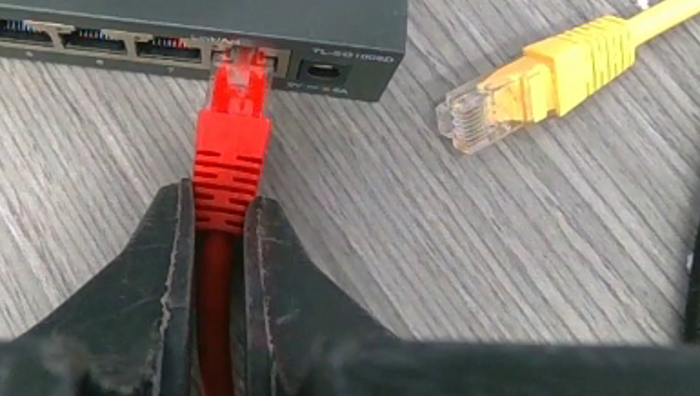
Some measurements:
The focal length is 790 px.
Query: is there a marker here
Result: No
Query: Give a pixel on a red plug, and its distance along the optical axis in centimetres. If it isn't there, say "null".
Result: (231,140), 13.4 centimetres
